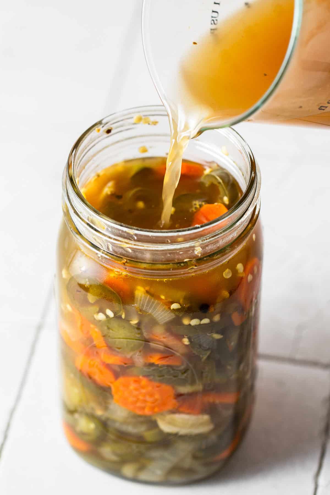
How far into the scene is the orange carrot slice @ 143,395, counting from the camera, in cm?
50cm
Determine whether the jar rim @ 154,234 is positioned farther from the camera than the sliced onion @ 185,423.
nope
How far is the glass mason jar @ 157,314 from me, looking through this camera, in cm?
47cm
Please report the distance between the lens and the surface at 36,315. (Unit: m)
0.63m
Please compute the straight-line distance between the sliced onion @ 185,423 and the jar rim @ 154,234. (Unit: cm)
12cm
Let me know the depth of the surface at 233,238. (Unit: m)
0.47m
